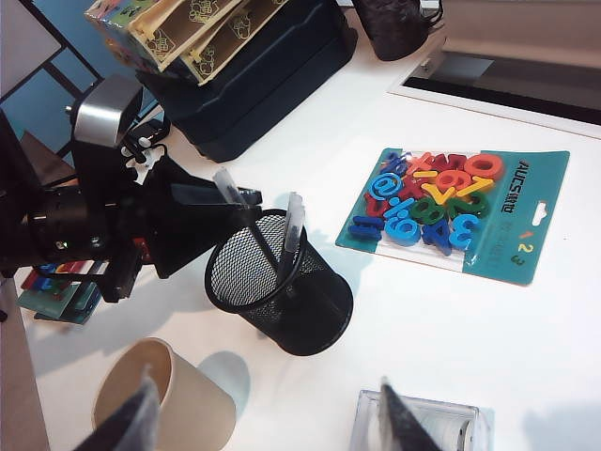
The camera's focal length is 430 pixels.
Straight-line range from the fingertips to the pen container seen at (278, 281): 8.9 inches.
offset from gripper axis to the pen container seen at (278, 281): Left by 0.6 inches; down by 4.9 inches.
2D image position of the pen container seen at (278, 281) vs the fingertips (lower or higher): Higher.
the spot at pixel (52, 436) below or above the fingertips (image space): Below.
